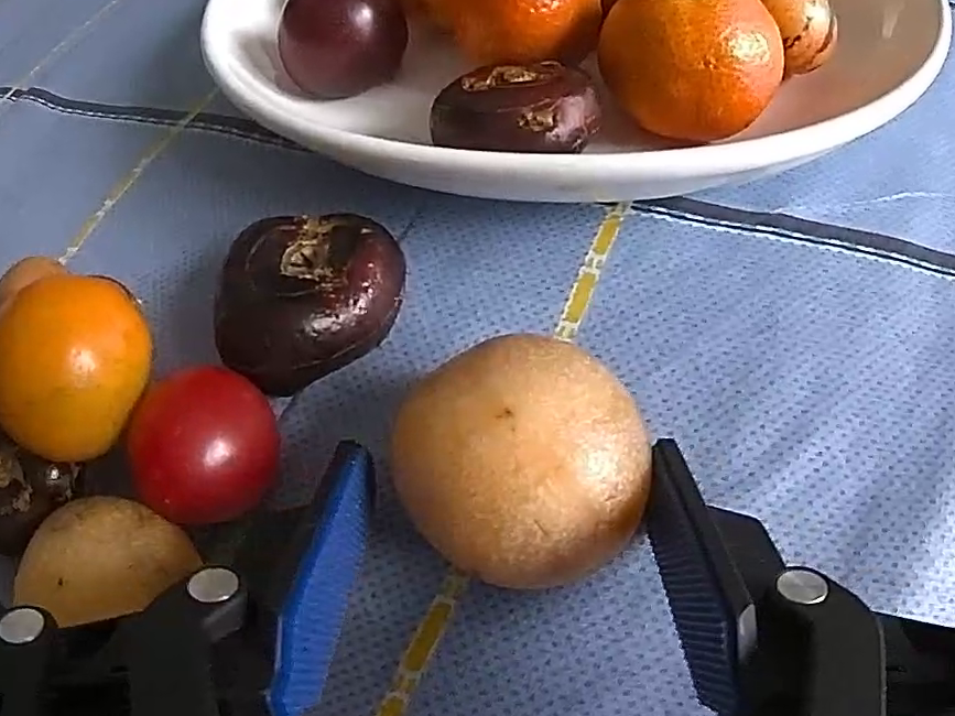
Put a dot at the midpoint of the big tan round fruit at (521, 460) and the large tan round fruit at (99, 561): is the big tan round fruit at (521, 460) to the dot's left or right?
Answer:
right
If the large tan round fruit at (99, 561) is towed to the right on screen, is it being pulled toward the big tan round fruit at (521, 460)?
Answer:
yes
